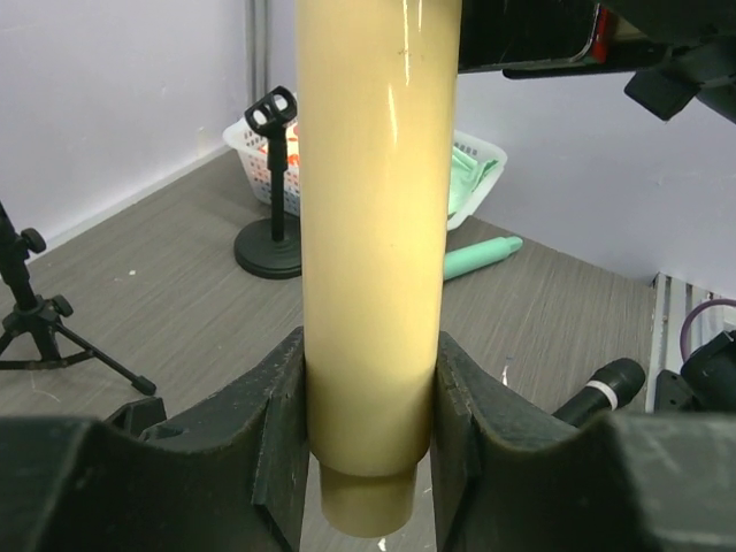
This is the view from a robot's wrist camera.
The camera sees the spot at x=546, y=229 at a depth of 78.6 cm.
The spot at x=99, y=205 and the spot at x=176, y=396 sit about 34.5 cm from each other.
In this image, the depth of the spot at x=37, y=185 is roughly 60.1 cm.
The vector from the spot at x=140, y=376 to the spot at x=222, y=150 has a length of 47.6 cm.
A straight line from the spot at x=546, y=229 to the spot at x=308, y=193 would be 74.6 cm long.
